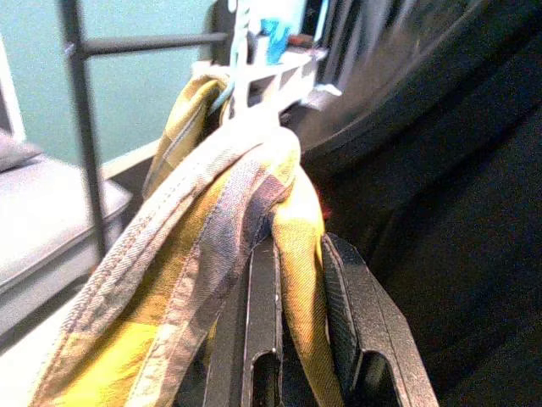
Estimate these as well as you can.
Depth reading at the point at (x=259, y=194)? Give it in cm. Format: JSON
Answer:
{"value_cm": 9.6}
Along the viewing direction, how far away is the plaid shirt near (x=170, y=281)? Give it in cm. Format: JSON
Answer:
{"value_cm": 10.1}
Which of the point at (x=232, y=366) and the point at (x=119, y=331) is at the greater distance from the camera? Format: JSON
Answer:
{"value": "point at (x=119, y=331)"}
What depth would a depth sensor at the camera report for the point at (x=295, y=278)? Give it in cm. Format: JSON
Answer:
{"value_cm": 9.1}
